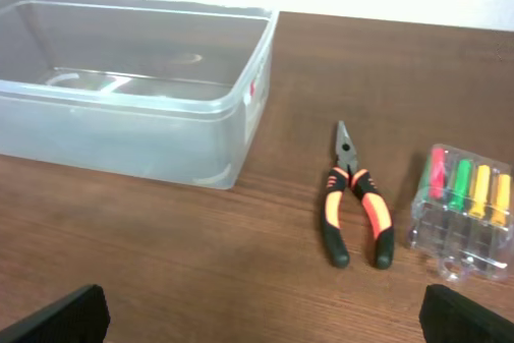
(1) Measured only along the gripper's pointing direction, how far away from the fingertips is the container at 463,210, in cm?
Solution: 15.2 cm forward.
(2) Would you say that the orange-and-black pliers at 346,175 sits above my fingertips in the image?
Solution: Yes.
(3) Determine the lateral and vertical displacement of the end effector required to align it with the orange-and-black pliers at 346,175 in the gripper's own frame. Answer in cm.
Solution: The gripper should go 7.3 cm right and 4.4 cm down.
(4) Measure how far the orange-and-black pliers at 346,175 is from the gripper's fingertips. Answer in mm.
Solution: Roughly 208 mm.
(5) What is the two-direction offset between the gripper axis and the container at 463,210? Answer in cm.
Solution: The alignment correction needed for the container at 463,210 in the gripper frame is 15.7 cm right and 5.7 cm down.
